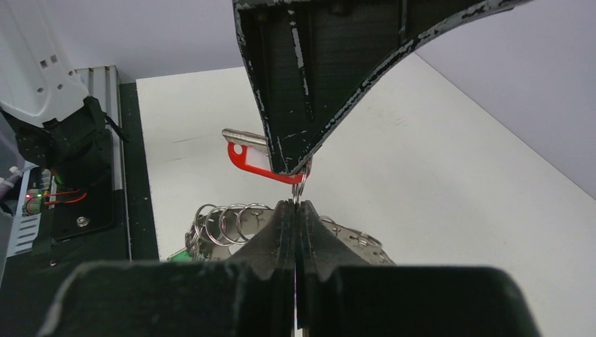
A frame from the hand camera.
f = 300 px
Which one is closer to the lens, the point at (426, 168) or the point at (25, 289), in this image?
Answer: The nearer one is the point at (25, 289).
Which one is closer to the lens, the point at (175, 128) or the point at (386, 50), in this image?
Answer: The nearer one is the point at (386, 50).
Which one is closer to the lens, the point at (372, 36) or the point at (399, 243), in this image?
Answer: The nearer one is the point at (372, 36).
What's the distance from my viewpoint to the point at (319, 49) in mm?
Answer: It's roughly 121 mm from the lens.
The point at (386, 50) to the point at (25, 289), how far in mm?
Answer: Estimated: 442 mm.
